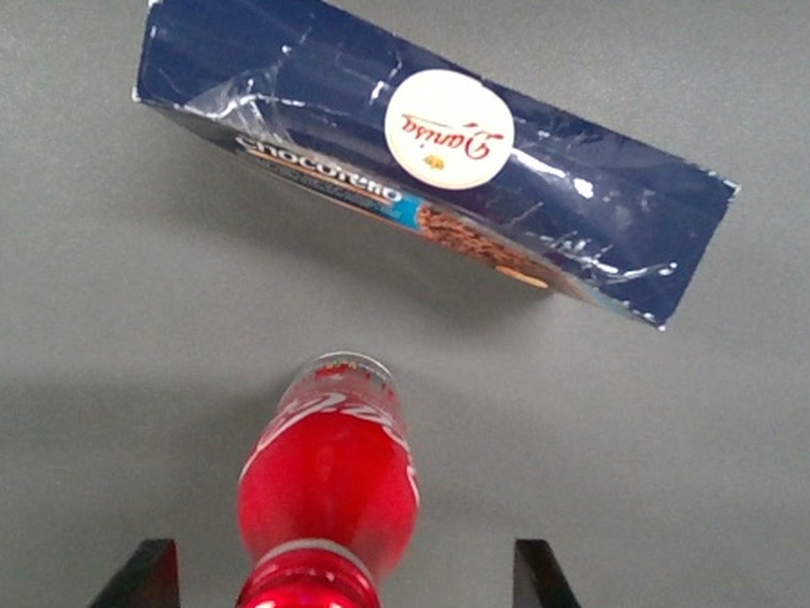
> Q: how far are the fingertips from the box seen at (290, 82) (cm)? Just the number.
11.5
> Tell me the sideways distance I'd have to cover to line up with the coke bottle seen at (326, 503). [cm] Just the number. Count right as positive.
-0.3
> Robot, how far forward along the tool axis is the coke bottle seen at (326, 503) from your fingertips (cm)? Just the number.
0.9
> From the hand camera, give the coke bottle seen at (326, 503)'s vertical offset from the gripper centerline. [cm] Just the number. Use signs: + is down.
-1.0
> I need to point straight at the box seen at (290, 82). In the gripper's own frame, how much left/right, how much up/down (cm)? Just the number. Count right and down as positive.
(-1.3, -11.0)
